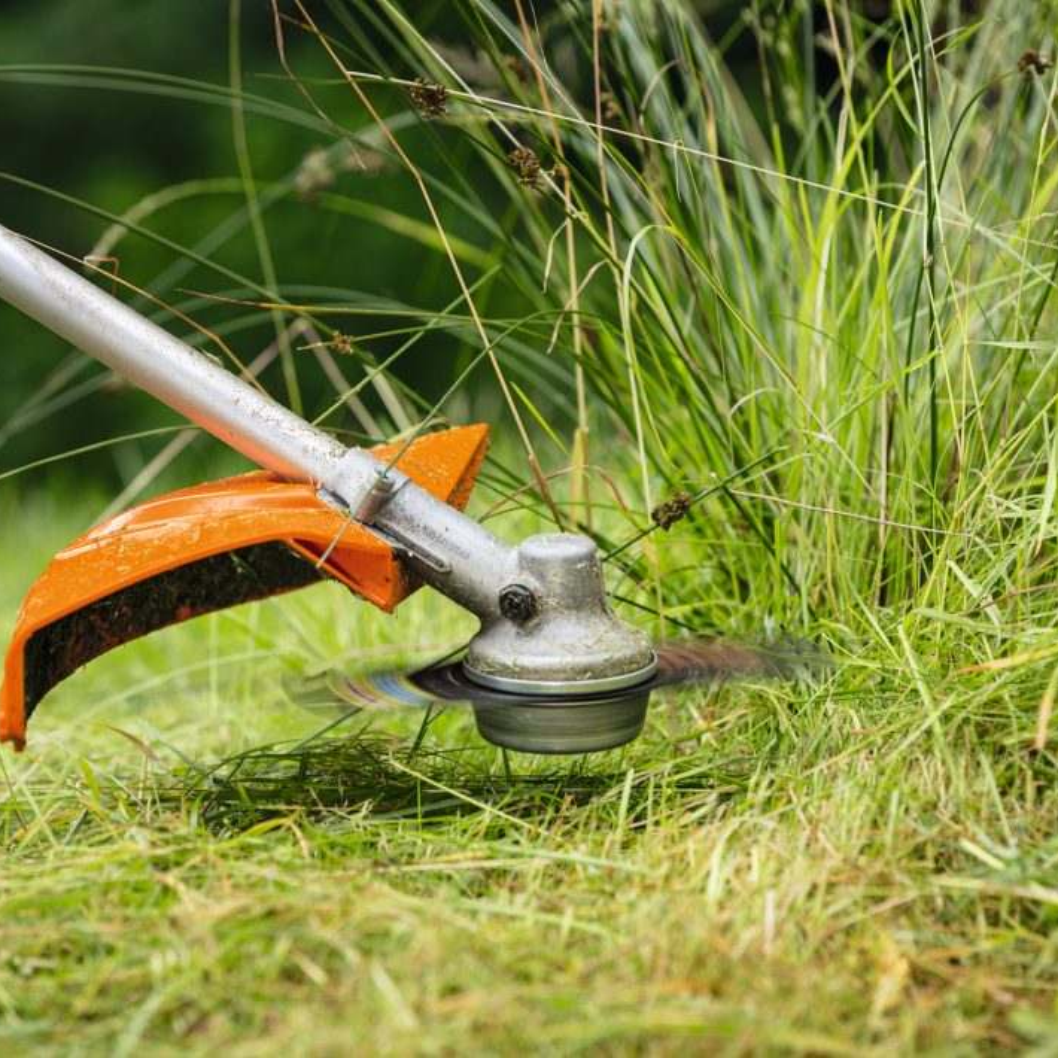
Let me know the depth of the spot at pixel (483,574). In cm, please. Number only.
91.3

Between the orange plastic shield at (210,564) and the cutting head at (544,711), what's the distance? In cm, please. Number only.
19.4

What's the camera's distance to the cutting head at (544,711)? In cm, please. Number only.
89.4

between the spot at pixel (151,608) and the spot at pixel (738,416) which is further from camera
spot at pixel (738,416)

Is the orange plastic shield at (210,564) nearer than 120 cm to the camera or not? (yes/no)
Yes.

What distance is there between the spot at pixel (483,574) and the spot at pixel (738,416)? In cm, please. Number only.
24.1

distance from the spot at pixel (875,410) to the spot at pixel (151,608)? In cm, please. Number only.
41.6

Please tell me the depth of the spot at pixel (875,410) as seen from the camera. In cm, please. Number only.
106.7

